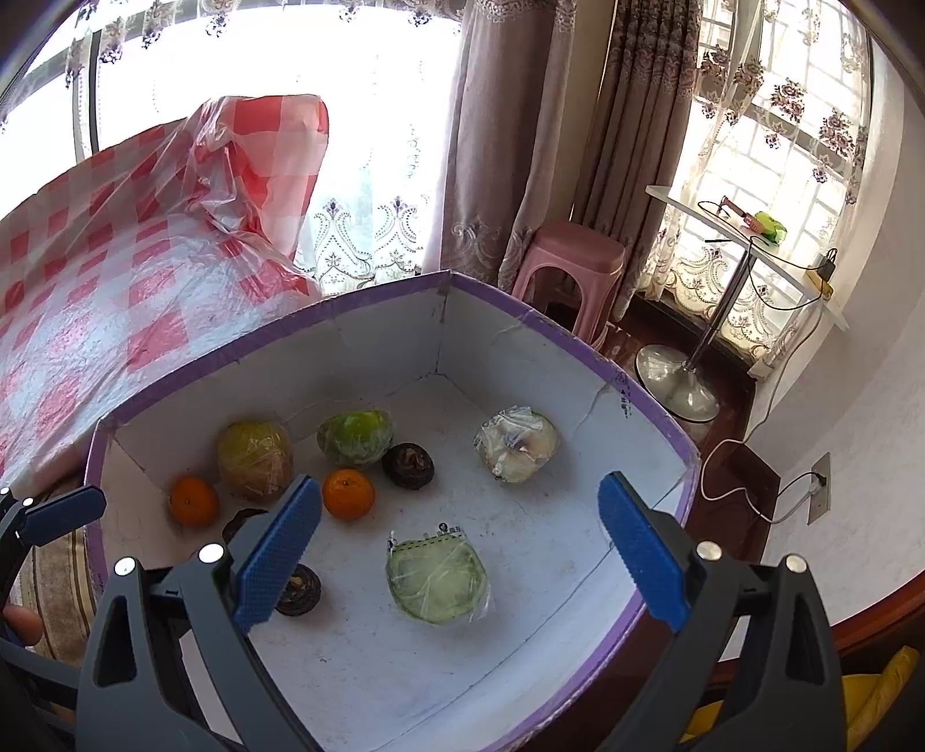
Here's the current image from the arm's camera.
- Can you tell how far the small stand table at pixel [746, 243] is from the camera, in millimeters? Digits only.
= 635
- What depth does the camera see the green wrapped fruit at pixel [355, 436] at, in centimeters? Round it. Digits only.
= 24
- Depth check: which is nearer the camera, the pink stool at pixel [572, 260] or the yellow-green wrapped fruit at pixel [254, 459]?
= yellow-green wrapped fruit
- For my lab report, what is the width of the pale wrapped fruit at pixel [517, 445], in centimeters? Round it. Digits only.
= 6
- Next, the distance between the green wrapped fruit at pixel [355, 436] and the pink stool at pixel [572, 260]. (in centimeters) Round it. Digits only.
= 91
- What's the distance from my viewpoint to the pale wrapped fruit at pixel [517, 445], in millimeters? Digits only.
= 272
